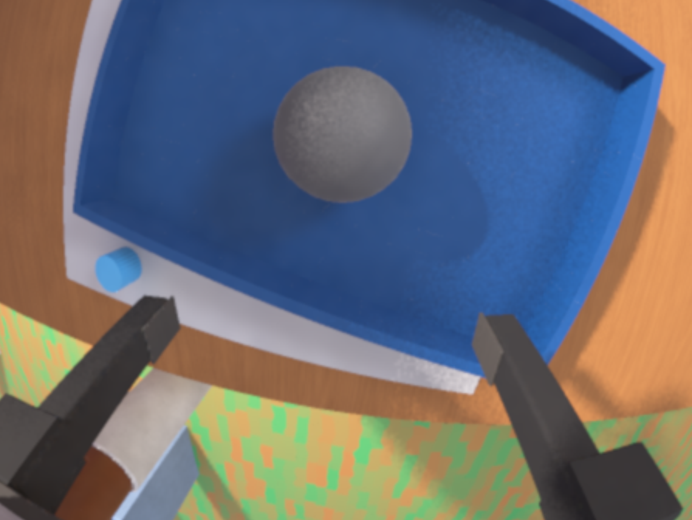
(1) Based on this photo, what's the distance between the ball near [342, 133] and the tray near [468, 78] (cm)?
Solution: Somewhere around 9.7 centimeters.
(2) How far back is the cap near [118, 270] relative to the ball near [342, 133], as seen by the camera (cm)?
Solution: Estimated 8.2 centimeters.
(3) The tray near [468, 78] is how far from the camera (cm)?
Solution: I'd say 17.1 centimeters.
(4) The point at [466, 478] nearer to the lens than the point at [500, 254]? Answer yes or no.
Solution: No.
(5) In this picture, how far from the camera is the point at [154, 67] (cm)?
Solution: 18.7 centimeters or so.
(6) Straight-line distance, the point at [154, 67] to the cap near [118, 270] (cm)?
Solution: Approximately 13.9 centimeters.
